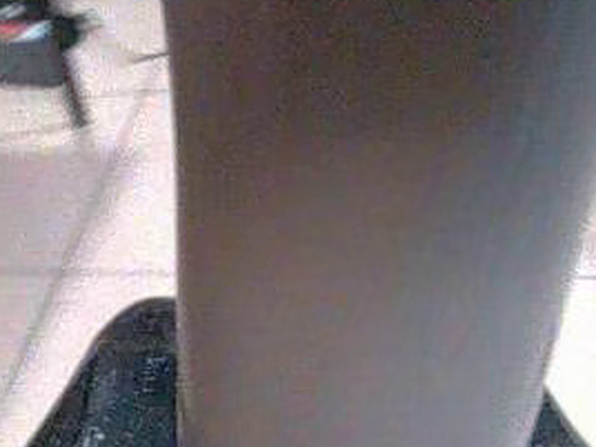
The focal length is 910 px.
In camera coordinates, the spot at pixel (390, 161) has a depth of 0.051 metres.
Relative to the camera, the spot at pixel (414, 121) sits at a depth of 0.050 metres.
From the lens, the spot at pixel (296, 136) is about 0.051 metres away.
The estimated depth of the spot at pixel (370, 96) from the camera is 0.049 metres.
